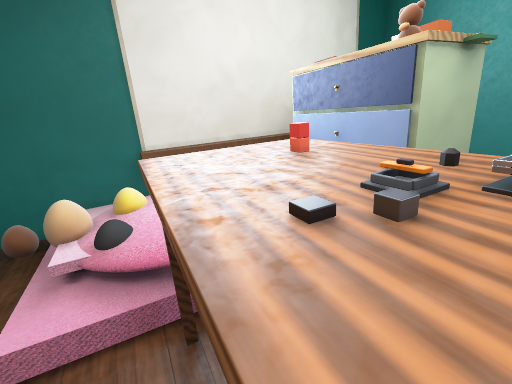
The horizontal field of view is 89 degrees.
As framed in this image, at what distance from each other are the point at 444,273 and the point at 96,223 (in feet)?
6.263

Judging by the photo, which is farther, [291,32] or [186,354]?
[291,32]

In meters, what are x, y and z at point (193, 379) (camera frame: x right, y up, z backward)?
(-0.233, -0.699, -0.971)

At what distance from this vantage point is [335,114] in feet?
5.744

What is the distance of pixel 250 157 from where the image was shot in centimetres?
80.4

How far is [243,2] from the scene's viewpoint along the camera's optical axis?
233.9cm

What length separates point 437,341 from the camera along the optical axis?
15.1 cm

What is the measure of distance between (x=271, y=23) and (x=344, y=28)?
0.934 metres

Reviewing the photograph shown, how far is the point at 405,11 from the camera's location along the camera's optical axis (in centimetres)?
151.4

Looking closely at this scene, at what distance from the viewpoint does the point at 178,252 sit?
29.3 cm

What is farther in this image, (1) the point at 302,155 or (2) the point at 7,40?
(2) the point at 7,40

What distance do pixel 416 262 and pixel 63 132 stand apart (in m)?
2.434

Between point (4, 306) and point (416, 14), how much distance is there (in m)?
2.854

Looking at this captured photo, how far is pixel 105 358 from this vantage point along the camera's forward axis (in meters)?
1.088

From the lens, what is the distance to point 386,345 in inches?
5.96

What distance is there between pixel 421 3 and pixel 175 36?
1758 millimetres

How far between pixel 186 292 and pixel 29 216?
1763mm

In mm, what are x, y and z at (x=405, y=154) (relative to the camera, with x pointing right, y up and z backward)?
(382, 96, -665)

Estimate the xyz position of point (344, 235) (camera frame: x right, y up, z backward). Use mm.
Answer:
(96, -47, -281)

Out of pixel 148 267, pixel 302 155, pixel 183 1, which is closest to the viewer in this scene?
pixel 302 155

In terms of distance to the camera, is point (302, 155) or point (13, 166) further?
point (13, 166)

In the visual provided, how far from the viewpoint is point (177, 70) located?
2.226 meters

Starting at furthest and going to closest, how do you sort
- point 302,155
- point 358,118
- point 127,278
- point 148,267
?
point 358,118 > point 127,278 > point 148,267 > point 302,155
